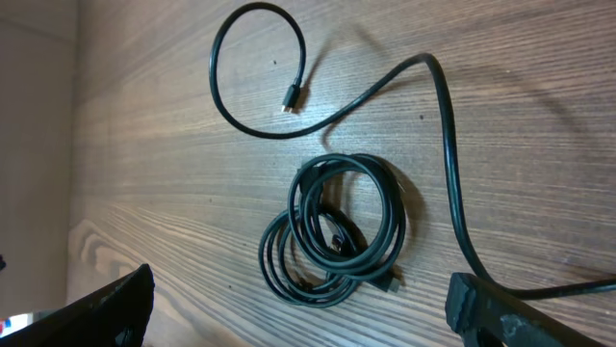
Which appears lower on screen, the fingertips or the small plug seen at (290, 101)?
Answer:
the fingertips
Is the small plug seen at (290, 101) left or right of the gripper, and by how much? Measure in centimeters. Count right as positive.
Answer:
-1.6
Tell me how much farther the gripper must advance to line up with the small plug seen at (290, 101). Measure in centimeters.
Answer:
23.5
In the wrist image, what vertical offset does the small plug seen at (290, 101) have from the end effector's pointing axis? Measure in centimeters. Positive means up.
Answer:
0.8
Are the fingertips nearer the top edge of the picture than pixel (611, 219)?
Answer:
no
